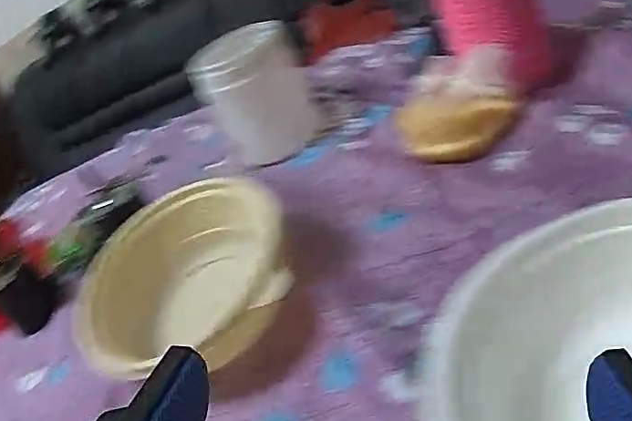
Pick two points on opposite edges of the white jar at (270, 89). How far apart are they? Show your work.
Actual size ≈ 8.7 cm
Edge pixels: (214, 116), (305, 73)
Apparent size = √((305 − 214)² + (116 − 73)²) = 101 px
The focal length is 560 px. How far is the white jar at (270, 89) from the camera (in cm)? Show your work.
Distance = focal length × actual size ÷ apparent size = 560 × 8.7 ÷ 101 = 48.2 cm
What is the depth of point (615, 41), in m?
0.418
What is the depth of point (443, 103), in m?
0.400
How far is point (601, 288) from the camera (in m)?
0.225
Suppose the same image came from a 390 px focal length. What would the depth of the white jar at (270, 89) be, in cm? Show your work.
Distance = focal length × actual size ÷ apparent size = 390 × 8.7 ÷ 101 = 33.6 cm
